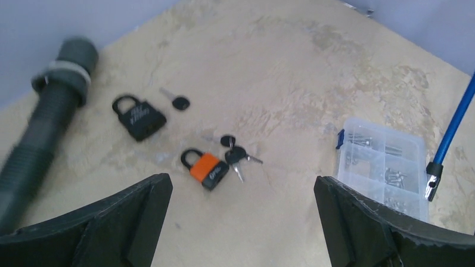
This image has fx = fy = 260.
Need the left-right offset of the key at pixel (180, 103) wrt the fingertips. 120 millimeters to the left
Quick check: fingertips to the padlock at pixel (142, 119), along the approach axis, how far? approximately 201 millimeters
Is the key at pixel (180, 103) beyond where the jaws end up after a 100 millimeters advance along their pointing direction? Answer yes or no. yes
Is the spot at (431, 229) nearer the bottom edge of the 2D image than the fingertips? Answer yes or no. yes
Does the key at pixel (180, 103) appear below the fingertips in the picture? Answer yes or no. no
